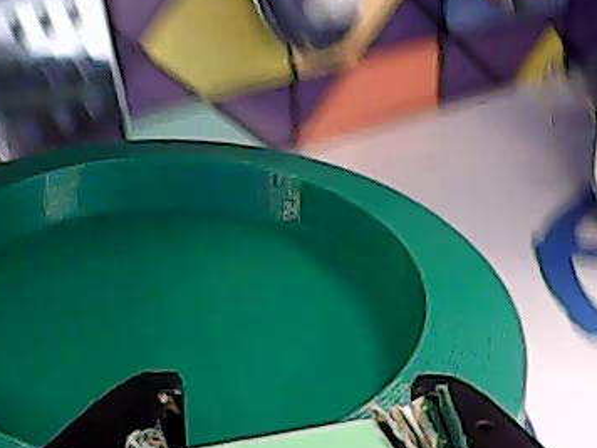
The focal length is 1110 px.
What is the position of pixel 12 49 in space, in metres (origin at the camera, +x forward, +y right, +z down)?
(0.302, -0.079, -0.048)

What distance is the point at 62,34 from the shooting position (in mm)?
308

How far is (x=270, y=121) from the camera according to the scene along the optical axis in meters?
0.373

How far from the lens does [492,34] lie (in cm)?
40.6

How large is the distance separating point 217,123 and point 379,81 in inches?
2.52

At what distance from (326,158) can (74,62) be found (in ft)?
0.325

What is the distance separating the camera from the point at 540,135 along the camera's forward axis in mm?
386

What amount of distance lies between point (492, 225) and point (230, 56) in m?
0.099

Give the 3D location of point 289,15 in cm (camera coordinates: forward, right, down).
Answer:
(32.6, -0.3, -6.2)

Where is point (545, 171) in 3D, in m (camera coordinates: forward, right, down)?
(0.362, 0.082, -0.017)

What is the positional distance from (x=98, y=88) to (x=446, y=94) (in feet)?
0.472

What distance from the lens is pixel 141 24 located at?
0.330 metres

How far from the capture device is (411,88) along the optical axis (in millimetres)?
398

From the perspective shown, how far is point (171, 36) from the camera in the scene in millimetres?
337

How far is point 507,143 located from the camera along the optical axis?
1.253 feet

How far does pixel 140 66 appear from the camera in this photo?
33.7 cm

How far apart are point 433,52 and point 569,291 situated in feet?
0.425

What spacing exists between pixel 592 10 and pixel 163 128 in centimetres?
18.2
